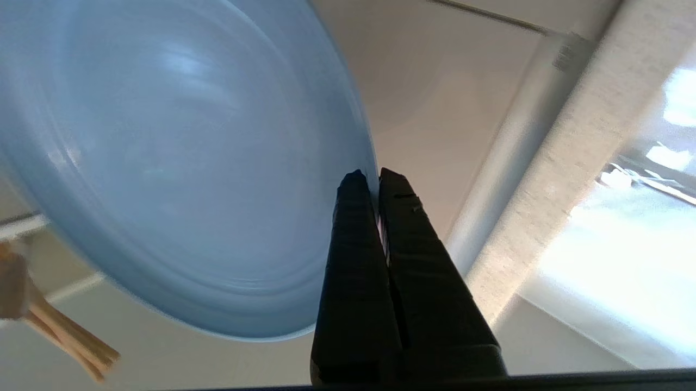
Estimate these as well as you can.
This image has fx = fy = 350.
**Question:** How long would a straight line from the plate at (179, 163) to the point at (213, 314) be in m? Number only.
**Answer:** 0.087

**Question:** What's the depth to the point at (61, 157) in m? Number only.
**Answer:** 0.191

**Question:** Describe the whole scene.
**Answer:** Two black gripper fingers reach up from the bottom of the view and meet at the edge of a round, light blue plate. Behind it are pale cabinet fronts and a speckled counter edge, with a bright, shiny area on the right. Some light brown wooden pieces show at the lower left.

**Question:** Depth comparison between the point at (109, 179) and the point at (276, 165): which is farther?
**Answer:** point at (109, 179)

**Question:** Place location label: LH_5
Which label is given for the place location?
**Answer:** The place location label is LH_5.

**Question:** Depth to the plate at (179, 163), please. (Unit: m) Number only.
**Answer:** 0.195

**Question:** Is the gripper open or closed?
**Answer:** The gripper is closed, with its fingers pinched together at the rim of the plate.

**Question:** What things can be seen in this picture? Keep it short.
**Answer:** Light blue plate, black gripper fingers, speckled counter edge, pale cabinet fronts, wooden sticks or legs

